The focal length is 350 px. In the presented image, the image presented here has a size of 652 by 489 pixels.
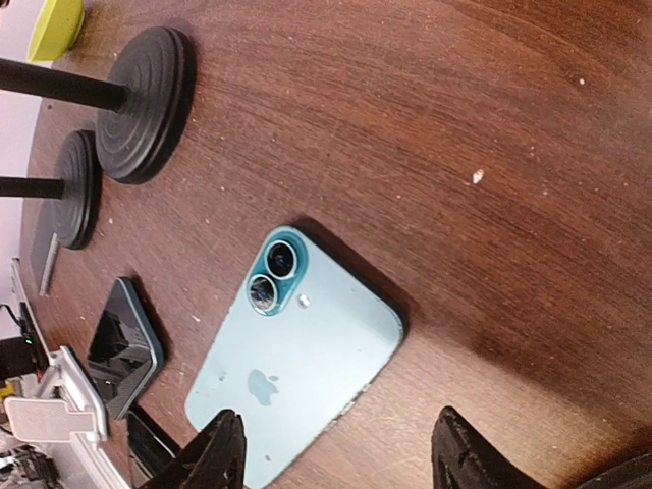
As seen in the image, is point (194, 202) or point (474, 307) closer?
point (474, 307)

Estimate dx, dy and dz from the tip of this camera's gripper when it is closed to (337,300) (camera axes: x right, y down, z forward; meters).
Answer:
(0.001, -0.032, 0.040)

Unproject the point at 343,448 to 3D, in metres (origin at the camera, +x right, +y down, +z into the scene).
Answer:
(0.006, 0.095, 0.140)

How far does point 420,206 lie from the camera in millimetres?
121

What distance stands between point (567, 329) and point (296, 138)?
0.130 m

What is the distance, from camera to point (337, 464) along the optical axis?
0.141 m

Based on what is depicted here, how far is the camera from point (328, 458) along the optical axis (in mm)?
144

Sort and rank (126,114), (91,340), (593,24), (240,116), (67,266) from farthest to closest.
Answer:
(67,266) → (91,340) → (126,114) → (240,116) → (593,24)

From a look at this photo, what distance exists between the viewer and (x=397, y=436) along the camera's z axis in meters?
0.127

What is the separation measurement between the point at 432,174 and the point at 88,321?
323 millimetres

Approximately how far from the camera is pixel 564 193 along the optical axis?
0.314 ft

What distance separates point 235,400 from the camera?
0.537 ft

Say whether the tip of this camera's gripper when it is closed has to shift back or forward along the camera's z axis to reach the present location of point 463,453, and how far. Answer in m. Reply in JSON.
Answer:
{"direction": "back", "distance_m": 0.023}

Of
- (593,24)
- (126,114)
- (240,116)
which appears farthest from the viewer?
(126,114)

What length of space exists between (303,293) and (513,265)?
0.081m

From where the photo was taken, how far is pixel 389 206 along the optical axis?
12.6cm

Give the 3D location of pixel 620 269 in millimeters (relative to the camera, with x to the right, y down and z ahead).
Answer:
(97, 9, 87)

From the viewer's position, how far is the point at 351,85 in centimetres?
13.1

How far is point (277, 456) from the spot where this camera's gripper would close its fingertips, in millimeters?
87

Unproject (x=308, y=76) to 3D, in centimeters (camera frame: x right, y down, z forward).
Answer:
(-1.0, -7.3, 14.1)

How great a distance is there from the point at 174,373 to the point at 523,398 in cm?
19.7

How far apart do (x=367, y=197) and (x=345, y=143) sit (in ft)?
0.078

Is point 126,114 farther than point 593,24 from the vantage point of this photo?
Yes

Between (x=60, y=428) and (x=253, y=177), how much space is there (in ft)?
1.096

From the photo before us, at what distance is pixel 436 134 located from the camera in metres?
0.116

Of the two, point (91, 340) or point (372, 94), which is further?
point (91, 340)

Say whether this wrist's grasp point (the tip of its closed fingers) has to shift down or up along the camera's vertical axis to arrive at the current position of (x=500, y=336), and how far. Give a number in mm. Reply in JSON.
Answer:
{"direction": "up", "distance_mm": 21}
